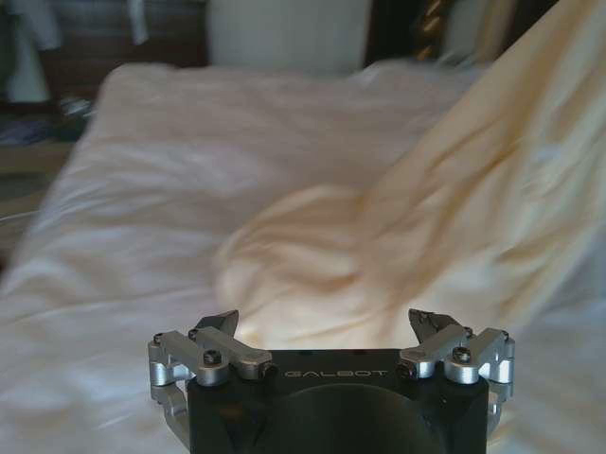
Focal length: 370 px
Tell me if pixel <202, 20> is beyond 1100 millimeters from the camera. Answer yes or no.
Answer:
yes
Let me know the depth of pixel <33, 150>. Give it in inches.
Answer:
about 92.8 inches
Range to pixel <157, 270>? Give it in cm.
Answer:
about 39.9 centimeters
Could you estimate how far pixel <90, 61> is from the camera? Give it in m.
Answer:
about 2.591 meters
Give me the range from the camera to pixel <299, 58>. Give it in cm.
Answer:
about 356.7 centimeters
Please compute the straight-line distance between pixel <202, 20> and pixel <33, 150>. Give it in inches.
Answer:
about 57.6 inches
